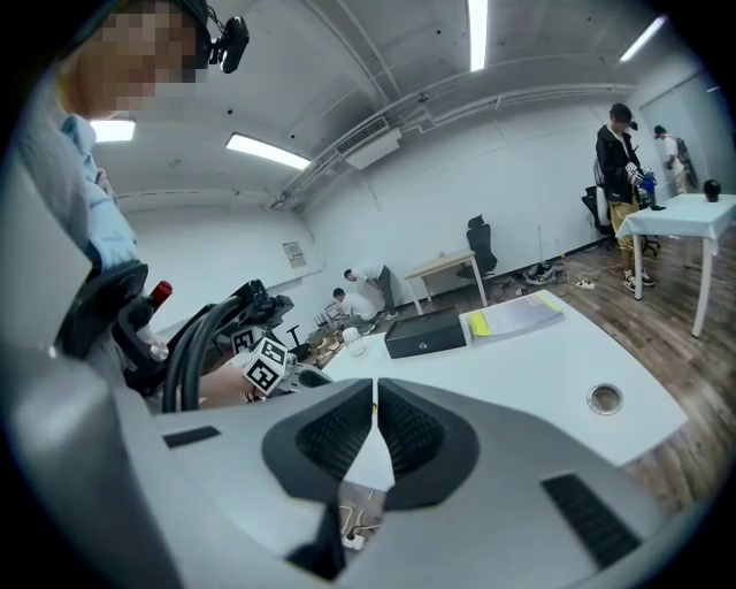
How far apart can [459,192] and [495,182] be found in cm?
63.4

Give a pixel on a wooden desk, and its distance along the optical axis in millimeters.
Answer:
[441, 265], 2148 millimeters

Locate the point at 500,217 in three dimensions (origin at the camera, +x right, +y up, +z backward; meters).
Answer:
(2.069, 1.223, -2.384)

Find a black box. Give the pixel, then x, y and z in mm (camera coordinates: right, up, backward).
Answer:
[426,335], at (150, -128, -496)

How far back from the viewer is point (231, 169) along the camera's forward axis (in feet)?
5.908

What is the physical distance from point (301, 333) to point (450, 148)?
164.11 inches

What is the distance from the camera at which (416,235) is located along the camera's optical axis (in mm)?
3004

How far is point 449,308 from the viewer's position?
0.586 m

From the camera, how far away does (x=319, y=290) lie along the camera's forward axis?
3697 mm

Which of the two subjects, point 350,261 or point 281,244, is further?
point 350,261

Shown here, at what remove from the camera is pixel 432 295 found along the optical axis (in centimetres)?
322.1

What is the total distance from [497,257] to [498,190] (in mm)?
1119

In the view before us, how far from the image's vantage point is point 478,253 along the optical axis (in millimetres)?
2439

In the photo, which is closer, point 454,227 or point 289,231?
point 454,227

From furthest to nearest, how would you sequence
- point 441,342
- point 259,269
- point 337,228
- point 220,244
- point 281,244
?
point 337,228 → point 281,244 → point 259,269 → point 220,244 → point 441,342

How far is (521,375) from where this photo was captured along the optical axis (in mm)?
275

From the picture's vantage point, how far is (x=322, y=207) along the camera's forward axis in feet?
11.535

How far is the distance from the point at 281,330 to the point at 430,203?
10.972 feet

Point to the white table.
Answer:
[541,362]

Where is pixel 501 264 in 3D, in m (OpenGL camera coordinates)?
(2.175, 0.482, -2.593)
